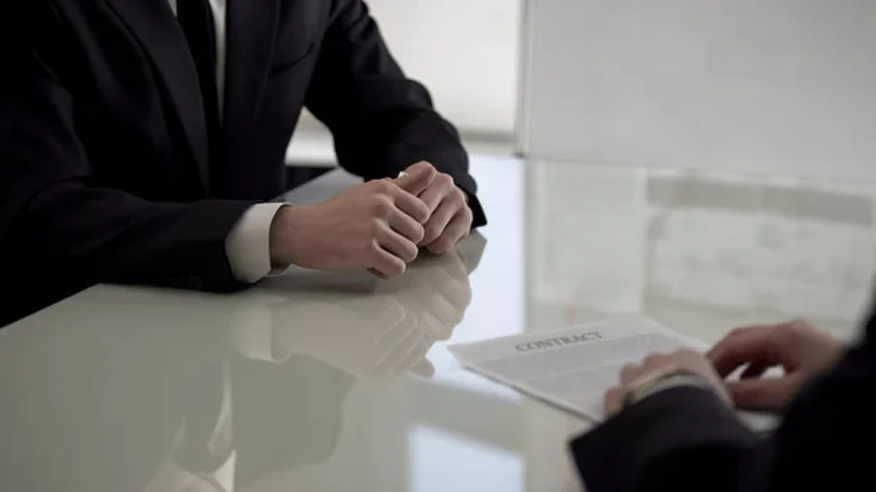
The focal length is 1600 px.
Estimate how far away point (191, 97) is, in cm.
178.9
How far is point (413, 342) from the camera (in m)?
1.439
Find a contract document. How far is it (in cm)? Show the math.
Position in the image: (573, 361)
Endpoints: (467, 367), (704, 349)
Span in pixels = sqrt((704 - 467)^2 + (367 - 349)^2) = 238 px
Physical span ≈ 20.5 cm
Distance from the camera = focal length * physical span / span in pixels = 1600 * 20.5 / 238 = 137.8 cm
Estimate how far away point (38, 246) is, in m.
1.582
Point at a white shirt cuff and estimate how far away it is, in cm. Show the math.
Position in the image: (253, 244)
Endpoints: (246, 282), (260, 203)
Span in pixels = sqrt((260 - 246)^2 + (282 - 203)^2) = 80 px
Physical span ≈ 7.8 cm
Distance from the camera = focal length * physical span / span in pixels = 1600 * 7.8 / 80 = 156.0 cm
